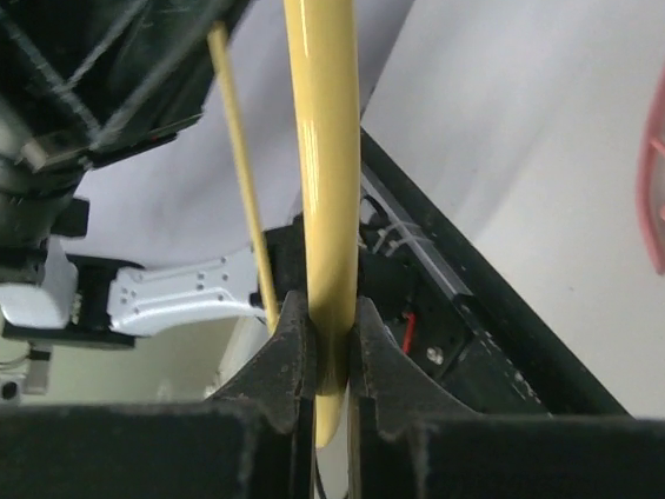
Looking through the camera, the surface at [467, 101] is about 18.3 inches away.
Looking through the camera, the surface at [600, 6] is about 13.9 inches away.
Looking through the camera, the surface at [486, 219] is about 16.6 inches away.
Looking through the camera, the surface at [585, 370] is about 12.8 inches away.
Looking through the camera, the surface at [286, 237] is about 16.5 inches away.
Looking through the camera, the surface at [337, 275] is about 4.4 inches away.
